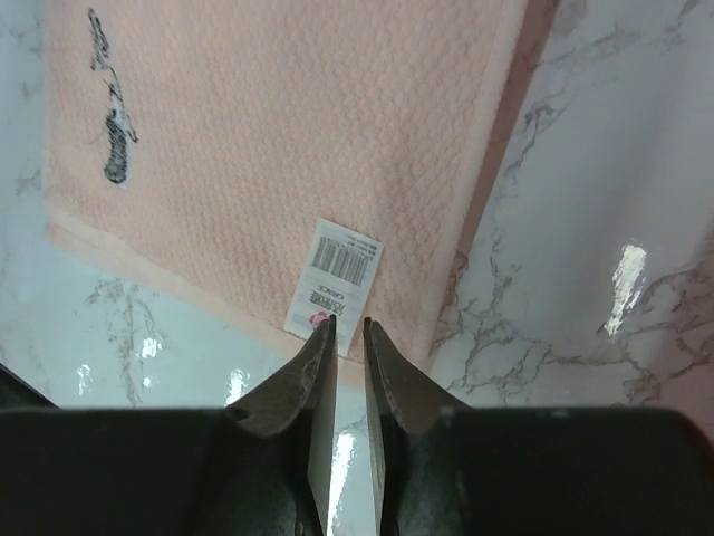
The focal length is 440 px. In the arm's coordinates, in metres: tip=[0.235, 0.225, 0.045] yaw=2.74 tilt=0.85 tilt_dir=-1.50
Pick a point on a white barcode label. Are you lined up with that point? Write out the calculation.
White barcode label: at (337, 280)
Spot straight below the gripper: (385, 310)
Offset right in the image ≈ -0.023 m
Offset up in the image ≈ 0.010 m
Image right, in the arm's axes = (cos(yaw), sin(yaw)) = (cos(2.74), sin(2.74)) = (-0.920, 0.391)
Image up, in the arm's axes = (-sin(yaw), cos(yaw)) = (-0.391, -0.920)
Move = offset right × image right + offset up × image up = -0.023 × (-0.920, 0.391) + 0.010 × (-0.391, -0.920) = (0.017, -0.018) m
Target = tip + move = (0.235, 0.225) + (0.017, -0.018) = (0.252, 0.207) m
Distance to move = √(0.017² + (-0.018)²) = 0.025 m
Lined up (within 0.02 m)? 0.025 ≥ 0.02, so no
